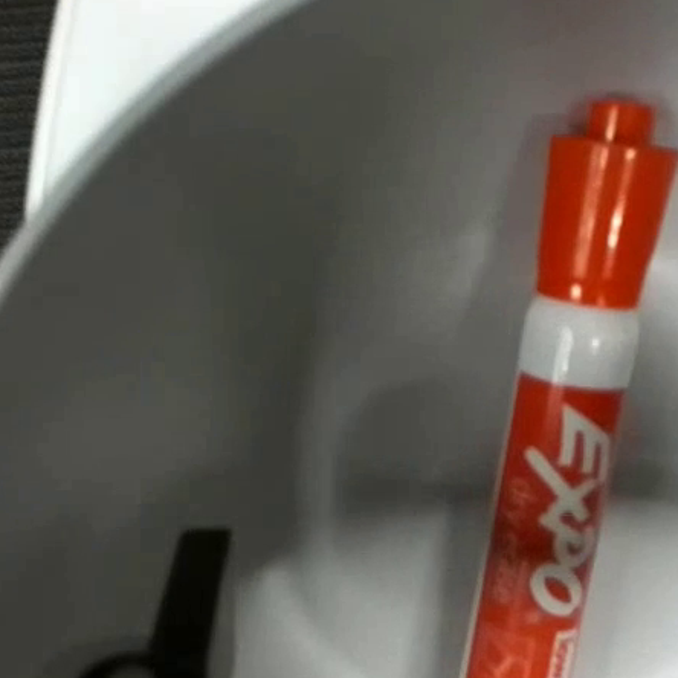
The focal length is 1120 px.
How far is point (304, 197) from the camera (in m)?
0.143
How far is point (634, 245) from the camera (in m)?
0.158
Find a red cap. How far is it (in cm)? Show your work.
Position in the image: (613, 170)
Endpoints: (576, 302), (627, 99)
Size in pixels = √((627 − 576)² + (302 − 99)²) = 209 px
Actual size ≈ 2.8 cm
Depth = focal length × actual size ÷ size in pixels = 1120 × 2.8 ÷ 209 = 15.0 cm
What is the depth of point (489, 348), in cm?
18.2
